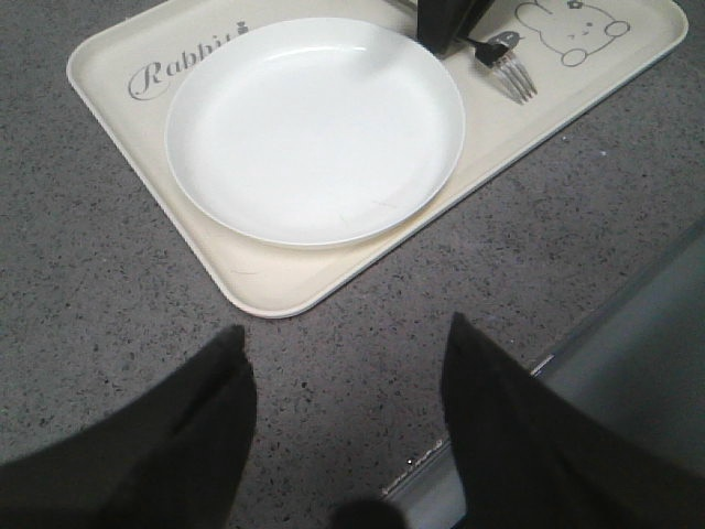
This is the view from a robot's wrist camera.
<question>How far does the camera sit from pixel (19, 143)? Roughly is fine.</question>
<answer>36 cm</answer>
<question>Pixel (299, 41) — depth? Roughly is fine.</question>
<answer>38 cm</answer>
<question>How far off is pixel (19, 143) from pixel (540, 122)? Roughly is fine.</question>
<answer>34 cm</answer>
